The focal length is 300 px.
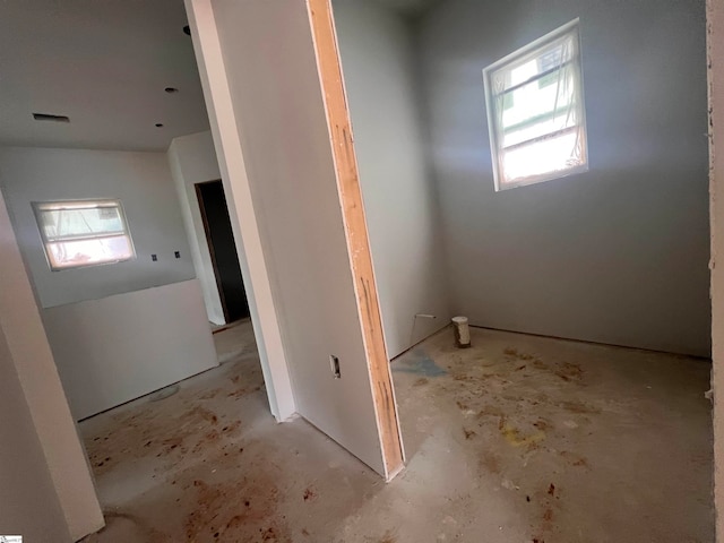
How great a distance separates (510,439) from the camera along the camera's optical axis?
1.49 metres

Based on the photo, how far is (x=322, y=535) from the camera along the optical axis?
3.81 ft

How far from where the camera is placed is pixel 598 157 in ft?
6.52

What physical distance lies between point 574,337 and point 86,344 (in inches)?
153

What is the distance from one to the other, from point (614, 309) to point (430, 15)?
284 cm

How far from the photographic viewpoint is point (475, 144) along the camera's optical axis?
2.55 metres

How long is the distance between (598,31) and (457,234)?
1645 mm

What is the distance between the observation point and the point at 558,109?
2143mm

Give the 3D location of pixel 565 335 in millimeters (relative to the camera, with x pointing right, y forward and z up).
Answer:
(1655, 2416, -521)

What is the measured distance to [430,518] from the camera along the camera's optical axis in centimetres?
116

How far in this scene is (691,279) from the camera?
70.7 inches

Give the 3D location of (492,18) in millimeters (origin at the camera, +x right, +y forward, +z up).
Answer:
(993, 2252, 1921)

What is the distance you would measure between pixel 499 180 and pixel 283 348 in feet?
7.30

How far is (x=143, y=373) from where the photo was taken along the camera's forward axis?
261 cm

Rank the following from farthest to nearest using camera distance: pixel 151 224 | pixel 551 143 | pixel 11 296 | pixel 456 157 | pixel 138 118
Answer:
pixel 151 224
pixel 138 118
pixel 456 157
pixel 551 143
pixel 11 296

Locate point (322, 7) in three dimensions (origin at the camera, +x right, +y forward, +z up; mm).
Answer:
(-143, 1086, 968)

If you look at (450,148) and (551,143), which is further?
(450,148)

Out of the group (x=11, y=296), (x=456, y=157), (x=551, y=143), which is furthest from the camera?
(x=456, y=157)

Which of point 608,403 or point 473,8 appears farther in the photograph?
point 473,8

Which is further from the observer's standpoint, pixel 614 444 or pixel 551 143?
pixel 551 143

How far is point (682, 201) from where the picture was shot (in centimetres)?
175

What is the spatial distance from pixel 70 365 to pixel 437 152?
3.58m

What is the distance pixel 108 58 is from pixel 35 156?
256cm
